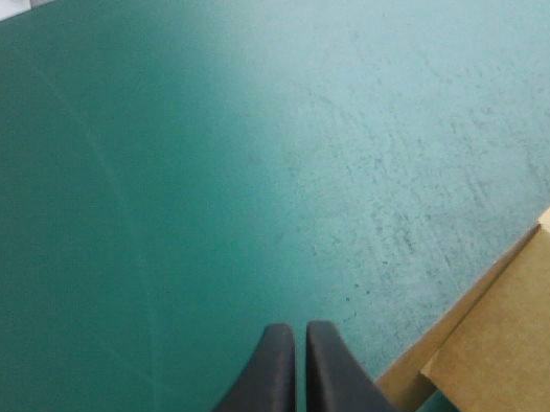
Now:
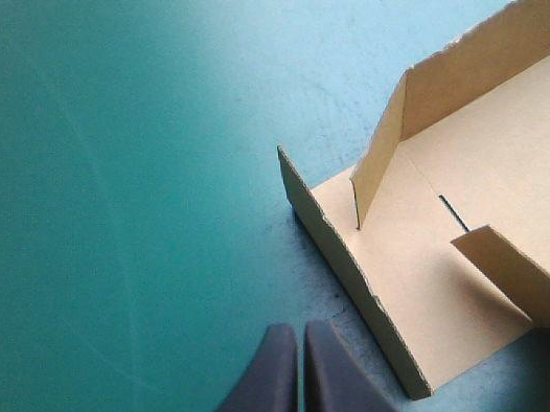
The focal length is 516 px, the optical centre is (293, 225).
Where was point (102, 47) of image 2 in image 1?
[120, 68]
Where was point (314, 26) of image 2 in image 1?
[319, 42]
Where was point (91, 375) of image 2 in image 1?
[113, 378]
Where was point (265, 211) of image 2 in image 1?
[275, 219]
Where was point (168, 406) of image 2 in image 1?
[186, 406]
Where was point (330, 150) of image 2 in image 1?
[337, 159]
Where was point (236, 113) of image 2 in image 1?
[247, 127]
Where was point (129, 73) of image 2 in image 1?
[145, 92]
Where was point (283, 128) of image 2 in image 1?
[292, 139]
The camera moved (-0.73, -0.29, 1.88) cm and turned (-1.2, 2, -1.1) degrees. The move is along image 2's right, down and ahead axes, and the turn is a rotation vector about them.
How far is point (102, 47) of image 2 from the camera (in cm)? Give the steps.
Same point in image 1: (120, 68)
Lens distortion: small
Without the rotation = (120, 68) rotated by (1.2, -2, 1.1) degrees = (102, 51)
Disparity in y = 51 - 47 = 4 px, too small to triangulate
Estimated depth ~ 49.7 cm
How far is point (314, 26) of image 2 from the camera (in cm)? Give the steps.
Same point in image 1: (319, 42)
Lens distortion: small
Without the rotation = (319, 42) rotated by (1.2, -2, 1.1) degrees = (305, 30)
Disparity in x = 305 - 314 = -9 px, too small to triangulate
Estimated depth ~ 47.9 cm
